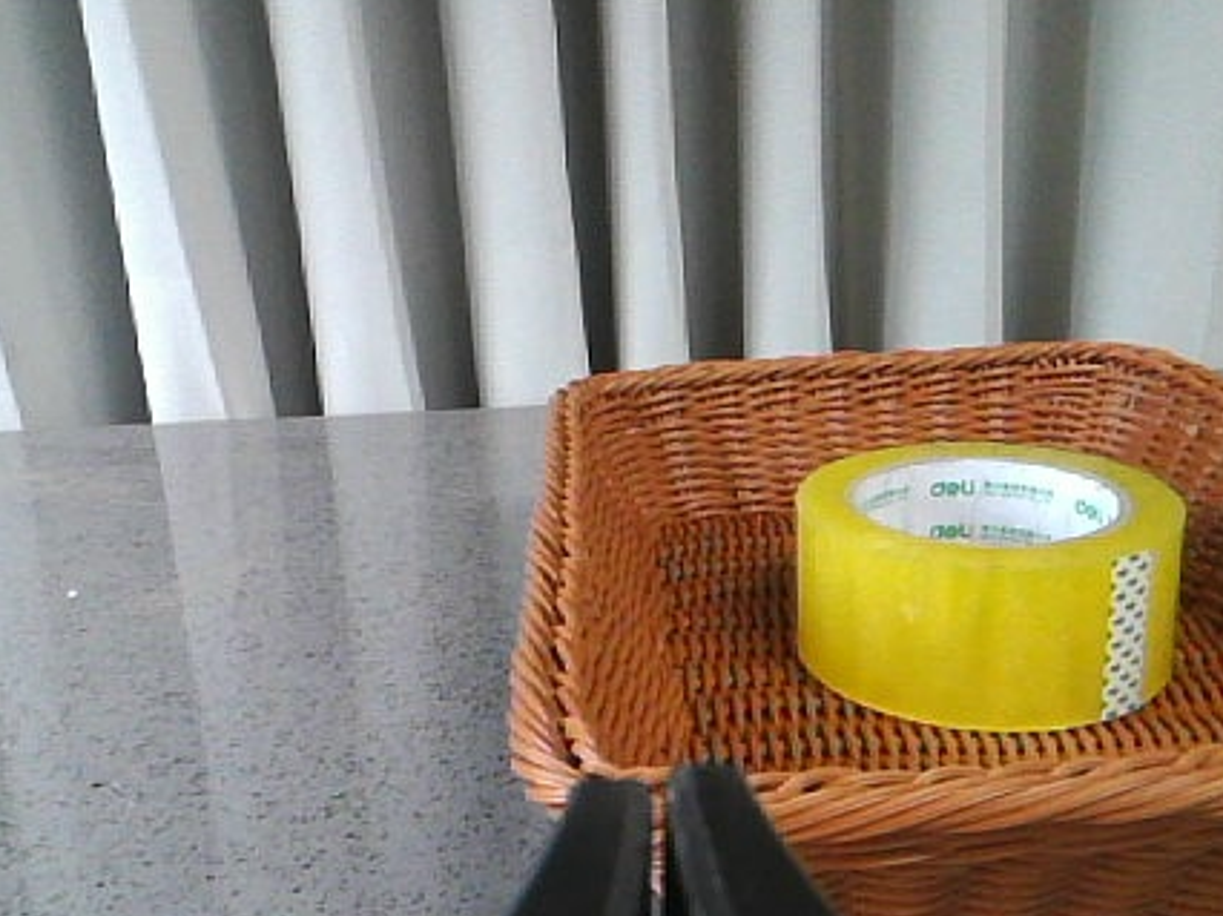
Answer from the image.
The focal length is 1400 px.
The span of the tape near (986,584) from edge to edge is 10.6 cm.
